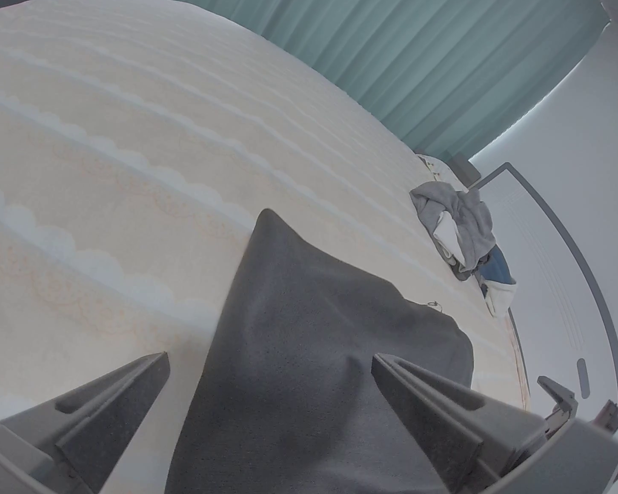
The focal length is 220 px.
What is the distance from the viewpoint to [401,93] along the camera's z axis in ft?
4.098

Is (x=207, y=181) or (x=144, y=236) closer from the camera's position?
(x=144, y=236)

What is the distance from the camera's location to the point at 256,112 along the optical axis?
0.834ft

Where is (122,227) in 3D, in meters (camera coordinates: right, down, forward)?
(-0.098, -0.011, 0.092)

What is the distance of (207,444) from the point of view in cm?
6.3

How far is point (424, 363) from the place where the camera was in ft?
0.619

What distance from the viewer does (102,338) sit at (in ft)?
0.209

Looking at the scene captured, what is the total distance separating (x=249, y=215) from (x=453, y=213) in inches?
19.67

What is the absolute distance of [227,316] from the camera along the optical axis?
10.6 centimetres

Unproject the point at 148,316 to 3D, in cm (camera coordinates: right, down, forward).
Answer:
(-7.3, 3.2, 8.2)

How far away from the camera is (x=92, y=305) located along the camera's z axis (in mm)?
67

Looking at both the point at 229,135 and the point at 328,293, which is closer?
the point at 328,293

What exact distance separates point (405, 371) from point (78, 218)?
0.169 m

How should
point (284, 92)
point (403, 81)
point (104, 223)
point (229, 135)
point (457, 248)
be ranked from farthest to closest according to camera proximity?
point (403, 81)
point (457, 248)
point (284, 92)
point (229, 135)
point (104, 223)

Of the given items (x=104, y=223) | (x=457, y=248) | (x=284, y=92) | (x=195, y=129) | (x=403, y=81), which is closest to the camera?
(x=104, y=223)

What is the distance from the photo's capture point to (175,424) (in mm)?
65

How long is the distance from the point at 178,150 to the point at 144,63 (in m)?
0.185

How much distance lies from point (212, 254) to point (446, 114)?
1820 millimetres

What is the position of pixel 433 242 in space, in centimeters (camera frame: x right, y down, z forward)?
(26.1, -1.0, 44.2)

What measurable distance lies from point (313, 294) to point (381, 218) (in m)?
0.212

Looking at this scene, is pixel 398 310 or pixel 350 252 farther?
pixel 350 252

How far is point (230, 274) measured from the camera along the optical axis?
0.401 feet

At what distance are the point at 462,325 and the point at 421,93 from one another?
1507mm
